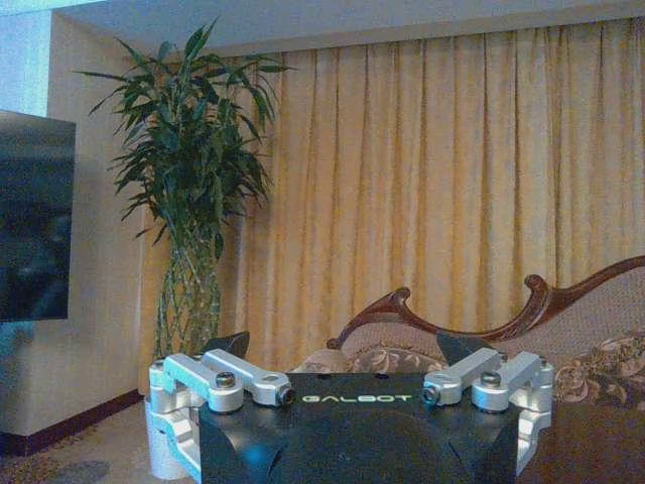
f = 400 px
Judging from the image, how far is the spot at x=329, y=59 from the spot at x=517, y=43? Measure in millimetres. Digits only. 1094
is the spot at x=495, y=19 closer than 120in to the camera yes
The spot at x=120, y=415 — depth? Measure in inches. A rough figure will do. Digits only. 96
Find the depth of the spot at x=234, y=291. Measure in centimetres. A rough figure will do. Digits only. 257
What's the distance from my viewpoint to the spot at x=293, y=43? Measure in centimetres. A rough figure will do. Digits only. 241
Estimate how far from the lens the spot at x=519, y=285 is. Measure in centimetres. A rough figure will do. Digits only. 214
